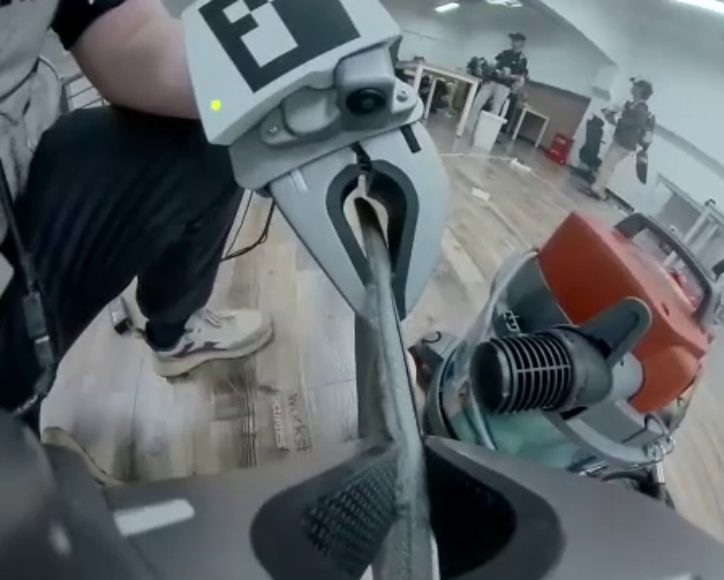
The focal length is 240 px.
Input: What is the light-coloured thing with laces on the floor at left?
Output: a person's shoe
Input: How far is the black ribbed inlet at pixel (546, 368) from where the picture was taken (cm)? Roughly is fine. Number only.
Output: 11
Input: Please tell me the depth of the point at (590, 281) as seen from the camera. Use cm. Roughly is fine. Number only.
Output: 16
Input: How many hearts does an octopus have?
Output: An octopus has three hearts.
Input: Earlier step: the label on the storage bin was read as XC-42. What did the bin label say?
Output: XC-42
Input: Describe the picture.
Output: A gripper camera looks down at a long thin grey object between the jaws, with an orange-topped machine on the right and people in a room with a wood-look floor.
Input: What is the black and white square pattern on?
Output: the pale grey gripper device
